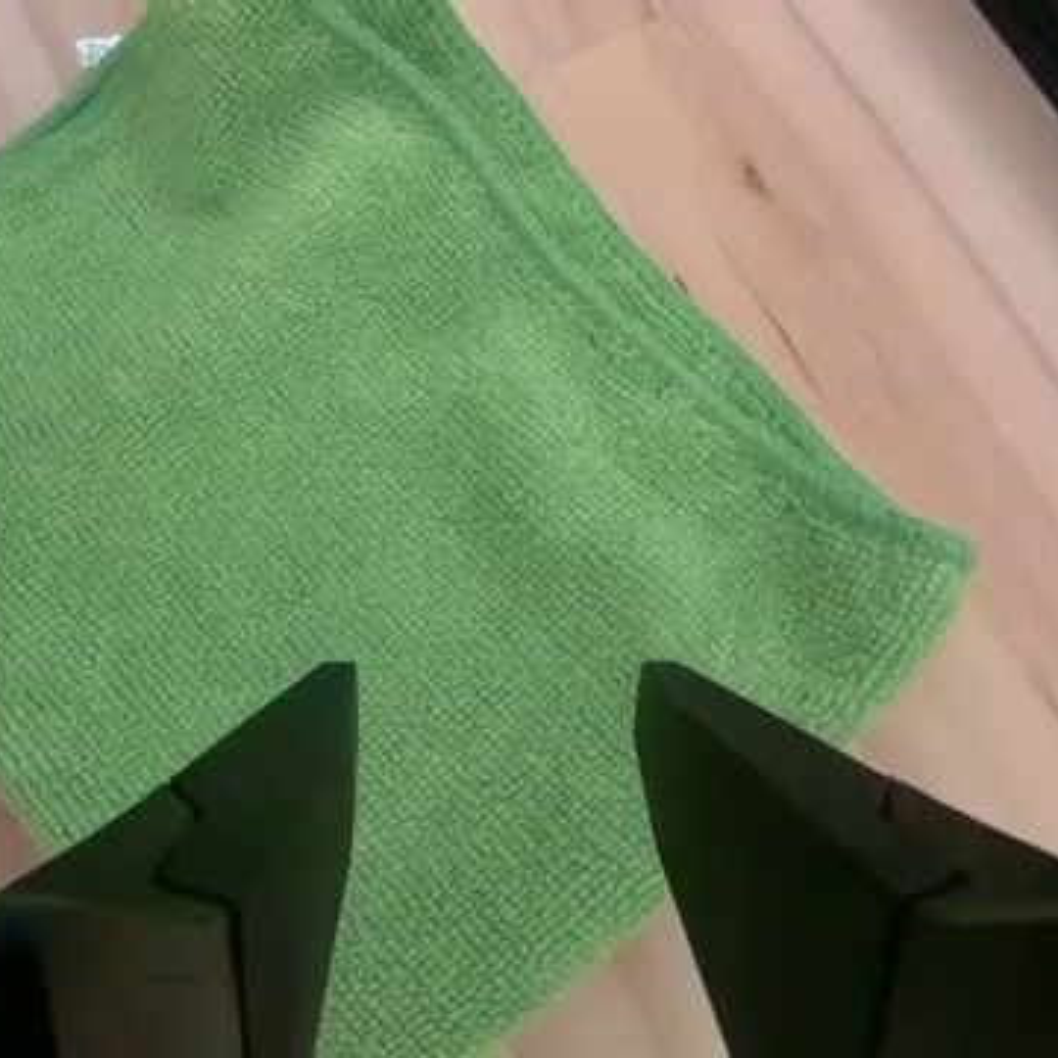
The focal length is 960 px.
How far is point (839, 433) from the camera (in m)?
0.187
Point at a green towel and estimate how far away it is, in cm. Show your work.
Pixel: (295, 409)
Opposite edges: (1, 783), (598, 209)
Size in the image = √((598 - 1)² + (783 - 209)²) = 828 px
Actual size ≈ 16.1 cm
Distance = focal length × actual size / size in the image = 960 × 16.1 / 828 = 18.7 cm
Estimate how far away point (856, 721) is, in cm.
17.0
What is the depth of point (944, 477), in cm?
18.4
